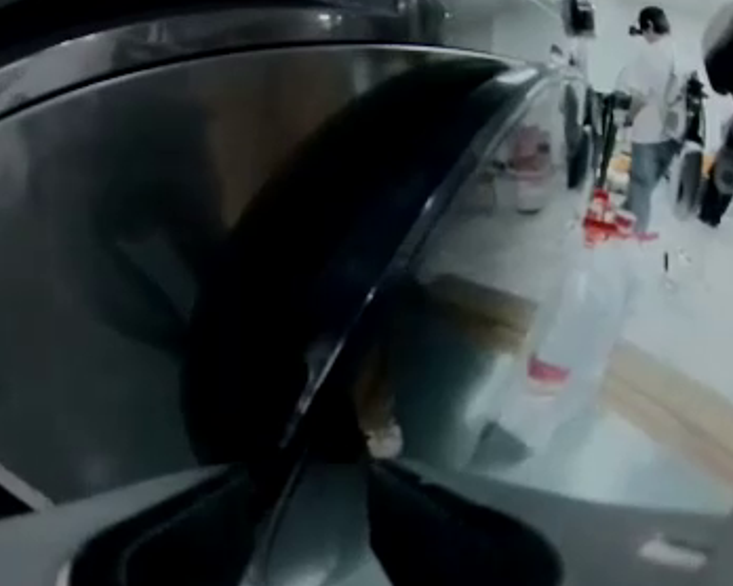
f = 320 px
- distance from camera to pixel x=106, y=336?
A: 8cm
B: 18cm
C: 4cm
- A: 8cm
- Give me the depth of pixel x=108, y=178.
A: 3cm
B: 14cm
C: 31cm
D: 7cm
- D: 7cm
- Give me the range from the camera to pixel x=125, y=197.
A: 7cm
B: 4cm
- A: 7cm
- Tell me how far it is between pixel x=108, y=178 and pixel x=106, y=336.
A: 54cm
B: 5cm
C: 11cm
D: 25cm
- B: 5cm
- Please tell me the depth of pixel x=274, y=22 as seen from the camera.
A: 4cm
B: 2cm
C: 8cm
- C: 8cm
